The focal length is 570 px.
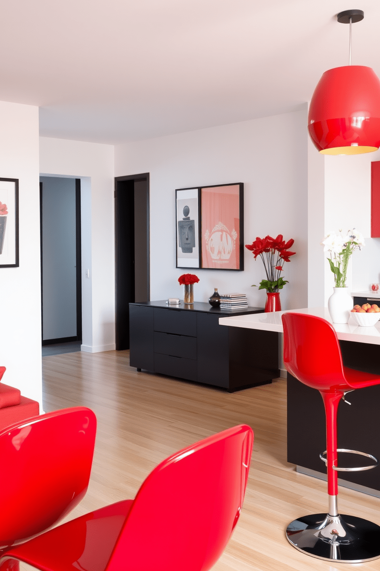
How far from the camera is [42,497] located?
1.57 metres

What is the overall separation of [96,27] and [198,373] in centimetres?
339

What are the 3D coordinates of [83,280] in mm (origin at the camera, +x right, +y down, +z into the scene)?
(-1402, -67, 7529)

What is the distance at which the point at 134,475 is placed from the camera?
11.1 feet

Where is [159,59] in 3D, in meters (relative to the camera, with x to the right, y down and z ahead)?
(-0.20, -1.50, 3.77)

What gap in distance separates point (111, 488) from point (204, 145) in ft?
13.7

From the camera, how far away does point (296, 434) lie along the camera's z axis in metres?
3.35

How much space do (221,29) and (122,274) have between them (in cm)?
467

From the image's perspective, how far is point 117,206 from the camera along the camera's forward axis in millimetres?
7494

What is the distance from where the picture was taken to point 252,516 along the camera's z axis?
9.44 feet

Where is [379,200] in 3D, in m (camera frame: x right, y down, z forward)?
(1.81, -0.81, 5.43)

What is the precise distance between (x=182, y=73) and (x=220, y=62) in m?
0.37

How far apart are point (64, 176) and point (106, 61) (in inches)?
135

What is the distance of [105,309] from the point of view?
7.53 m

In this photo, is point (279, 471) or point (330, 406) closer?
point (330, 406)

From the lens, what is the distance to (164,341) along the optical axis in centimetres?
598

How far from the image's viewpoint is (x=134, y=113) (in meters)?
5.47

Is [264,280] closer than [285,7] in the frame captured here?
No

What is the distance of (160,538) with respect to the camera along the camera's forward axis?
1232mm

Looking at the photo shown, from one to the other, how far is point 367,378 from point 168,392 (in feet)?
10.1

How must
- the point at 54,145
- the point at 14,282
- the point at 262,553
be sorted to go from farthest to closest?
the point at 54,145
the point at 14,282
the point at 262,553

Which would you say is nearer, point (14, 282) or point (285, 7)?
point (285, 7)

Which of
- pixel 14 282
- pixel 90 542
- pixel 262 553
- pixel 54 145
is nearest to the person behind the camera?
pixel 90 542
